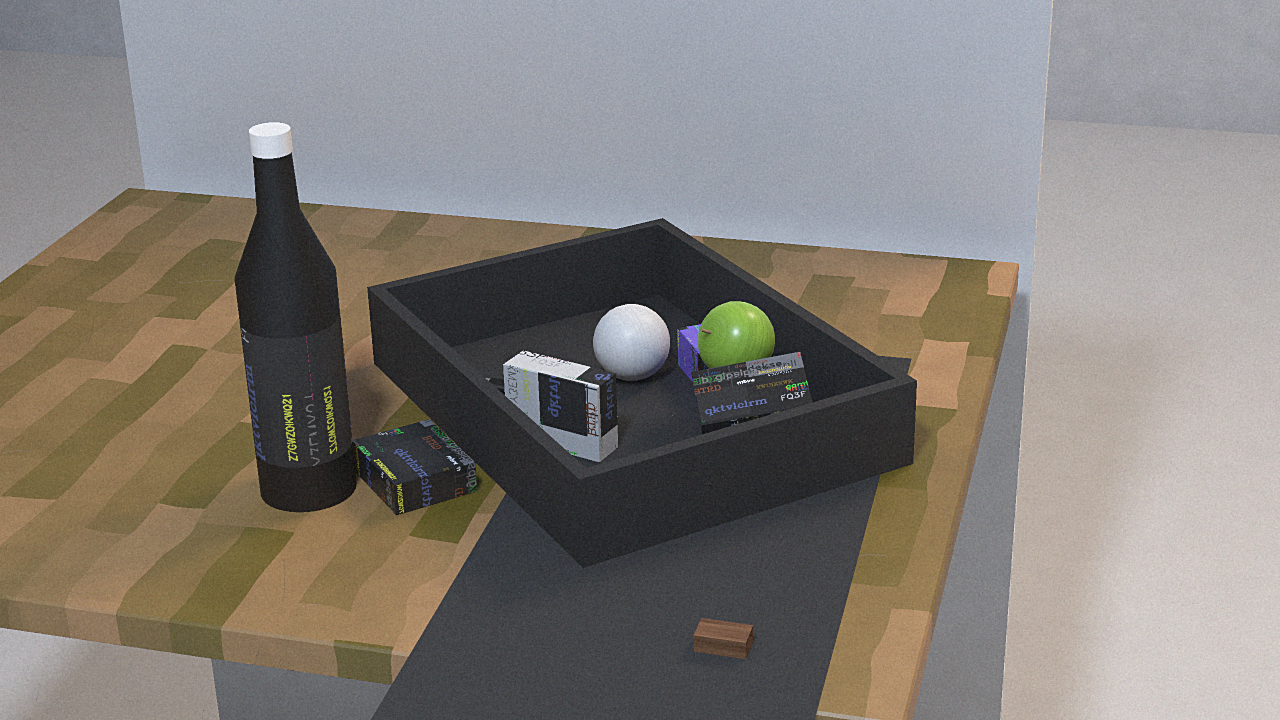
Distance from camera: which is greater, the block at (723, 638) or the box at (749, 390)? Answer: That's the box.
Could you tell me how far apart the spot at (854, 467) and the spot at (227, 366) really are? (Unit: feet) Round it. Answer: Approximately 2 feet.
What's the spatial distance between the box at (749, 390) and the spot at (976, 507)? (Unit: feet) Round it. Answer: I get 2 feet.
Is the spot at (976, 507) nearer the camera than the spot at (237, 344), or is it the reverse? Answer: The spot at (237, 344) is the nearer one.
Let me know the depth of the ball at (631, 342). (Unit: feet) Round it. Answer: The ball at (631, 342) sits about 6 feet away.
